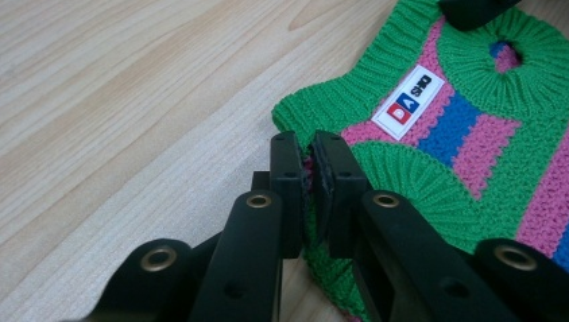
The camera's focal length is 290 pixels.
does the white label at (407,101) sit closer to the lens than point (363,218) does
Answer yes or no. No
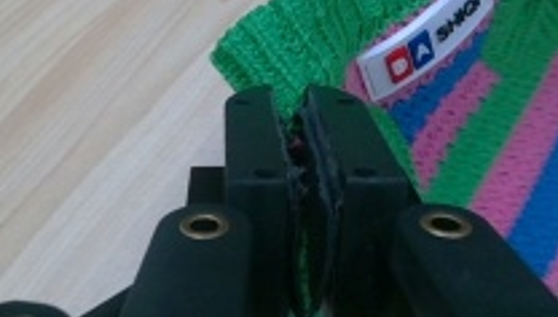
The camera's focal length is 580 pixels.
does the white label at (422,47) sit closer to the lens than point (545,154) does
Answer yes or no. Yes
